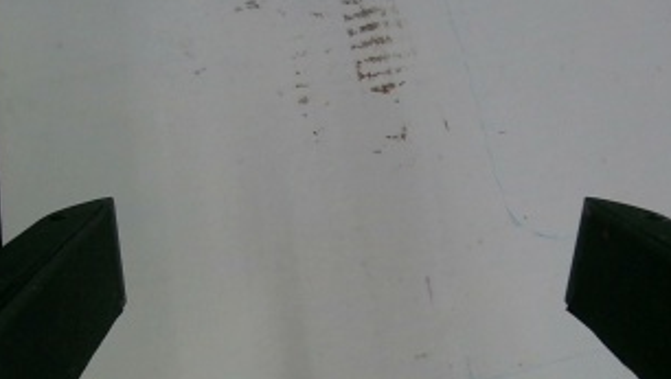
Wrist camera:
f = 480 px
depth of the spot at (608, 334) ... 9.1 cm
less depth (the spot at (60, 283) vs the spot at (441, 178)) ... The spot at (60, 283)
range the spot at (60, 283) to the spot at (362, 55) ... 27.7 cm
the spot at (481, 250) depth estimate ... 30.4 cm
